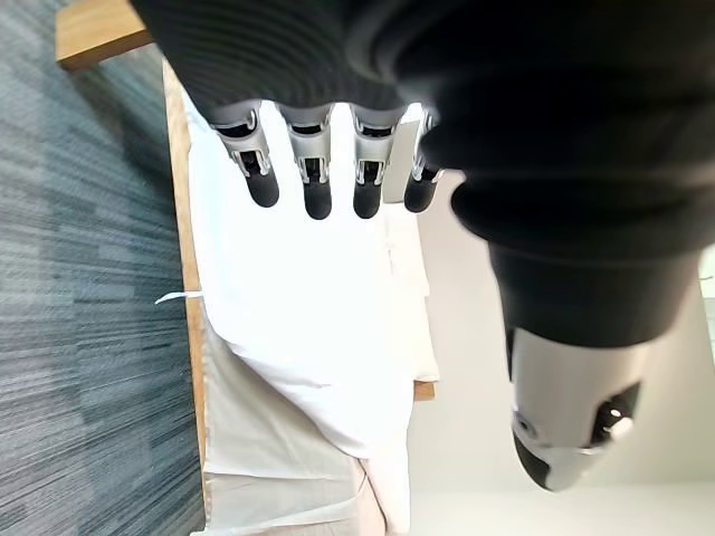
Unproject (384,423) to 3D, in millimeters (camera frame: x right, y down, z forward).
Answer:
(34, 237, 610)

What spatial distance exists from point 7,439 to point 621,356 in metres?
0.777

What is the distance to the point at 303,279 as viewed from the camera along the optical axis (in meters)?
0.551

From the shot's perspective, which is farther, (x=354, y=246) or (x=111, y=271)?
(x=111, y=271)

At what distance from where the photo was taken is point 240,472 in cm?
58.9

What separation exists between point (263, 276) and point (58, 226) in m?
0.424

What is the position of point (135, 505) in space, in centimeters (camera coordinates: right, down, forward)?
(-47.6, 45.1, 72.6)

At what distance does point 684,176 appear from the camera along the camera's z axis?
0.050 metres

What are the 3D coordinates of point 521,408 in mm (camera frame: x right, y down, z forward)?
(39, 30, 88)

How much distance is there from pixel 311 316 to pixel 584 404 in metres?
0.485

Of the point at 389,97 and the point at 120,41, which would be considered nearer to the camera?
the point at 389,97

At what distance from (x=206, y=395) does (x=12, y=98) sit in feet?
1.968

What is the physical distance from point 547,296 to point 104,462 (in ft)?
2.866

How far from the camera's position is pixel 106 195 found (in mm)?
741

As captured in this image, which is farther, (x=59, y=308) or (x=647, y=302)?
(x=59, y=308)

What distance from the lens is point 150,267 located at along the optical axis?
834 mm

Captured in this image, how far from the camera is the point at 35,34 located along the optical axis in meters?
0.624

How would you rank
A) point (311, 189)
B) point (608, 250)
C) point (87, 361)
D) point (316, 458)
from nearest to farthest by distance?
point (608, 250), point (311, 189), point (316, 458), point (87, 361)

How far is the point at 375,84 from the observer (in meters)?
0.068

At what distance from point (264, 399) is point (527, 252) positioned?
59.3 cm

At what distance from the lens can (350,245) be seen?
1.965ft

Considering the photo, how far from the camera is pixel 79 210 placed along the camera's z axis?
0.682 meters

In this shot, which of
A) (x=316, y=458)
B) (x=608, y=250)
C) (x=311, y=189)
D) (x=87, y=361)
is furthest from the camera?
(x=87, y=361)
